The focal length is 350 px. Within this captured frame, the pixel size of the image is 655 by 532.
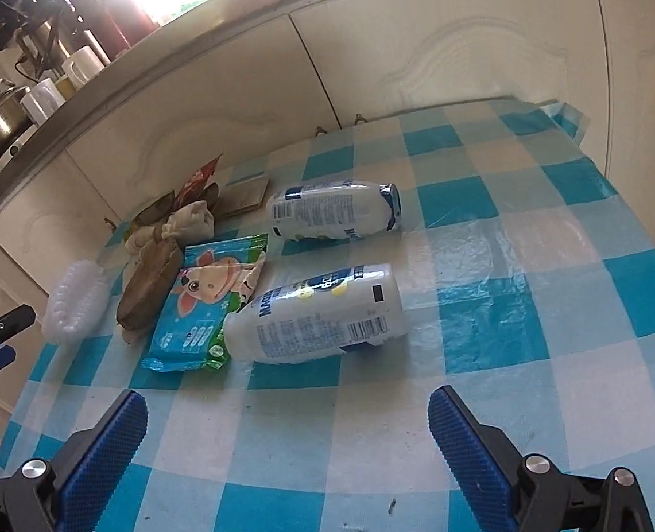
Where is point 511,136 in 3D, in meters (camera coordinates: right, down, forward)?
(0.179, -0.126, 0.292)

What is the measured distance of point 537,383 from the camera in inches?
5.46

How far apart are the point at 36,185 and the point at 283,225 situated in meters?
0.56

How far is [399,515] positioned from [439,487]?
2.1 centimetres

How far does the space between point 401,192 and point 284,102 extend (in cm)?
22.0

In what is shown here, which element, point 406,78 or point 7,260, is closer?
point 406,78

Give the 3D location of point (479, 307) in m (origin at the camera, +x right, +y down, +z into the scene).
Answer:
(0.084, 0.021, 0.182)

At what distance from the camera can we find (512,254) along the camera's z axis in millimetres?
198

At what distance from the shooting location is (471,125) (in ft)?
1.08

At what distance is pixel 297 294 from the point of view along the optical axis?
17.4 cm

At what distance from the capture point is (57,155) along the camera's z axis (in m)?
0.43

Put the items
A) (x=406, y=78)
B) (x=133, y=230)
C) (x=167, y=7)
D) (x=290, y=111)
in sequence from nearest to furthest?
1. (x=133, y=230)
2. (x=406, y=78)
3. (x=290, y=111)
4. (x=167, y=7)

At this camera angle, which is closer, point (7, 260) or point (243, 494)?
point (243, 494)

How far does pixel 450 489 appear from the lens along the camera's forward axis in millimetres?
120

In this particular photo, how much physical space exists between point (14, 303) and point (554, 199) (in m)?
1.01

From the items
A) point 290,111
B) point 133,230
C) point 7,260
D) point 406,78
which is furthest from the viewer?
point 7,260

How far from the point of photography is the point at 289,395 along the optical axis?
0.18 metres

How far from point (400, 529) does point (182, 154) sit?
49.4cm

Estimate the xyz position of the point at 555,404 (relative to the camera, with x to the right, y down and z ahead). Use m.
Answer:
(0.106, 0.060, 0.128)

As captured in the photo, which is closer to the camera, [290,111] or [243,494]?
[243,494]

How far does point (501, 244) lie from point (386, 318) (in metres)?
0.10

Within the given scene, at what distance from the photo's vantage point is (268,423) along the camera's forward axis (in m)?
0.17

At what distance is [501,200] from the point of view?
0.774 ft
